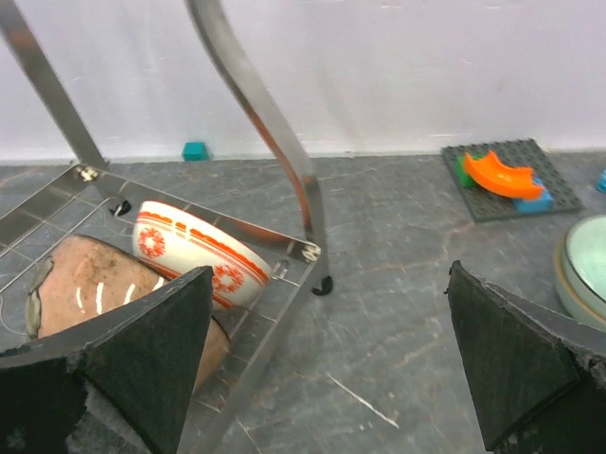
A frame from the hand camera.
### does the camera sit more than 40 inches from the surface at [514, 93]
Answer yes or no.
No.

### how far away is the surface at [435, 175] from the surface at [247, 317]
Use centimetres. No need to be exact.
29 centimetres.

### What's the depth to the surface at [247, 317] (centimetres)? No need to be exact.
38 centimetres.

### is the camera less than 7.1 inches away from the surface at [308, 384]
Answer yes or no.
No.

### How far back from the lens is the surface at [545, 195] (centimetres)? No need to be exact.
42 centimetres.

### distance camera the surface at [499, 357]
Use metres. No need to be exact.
0.10 metres.

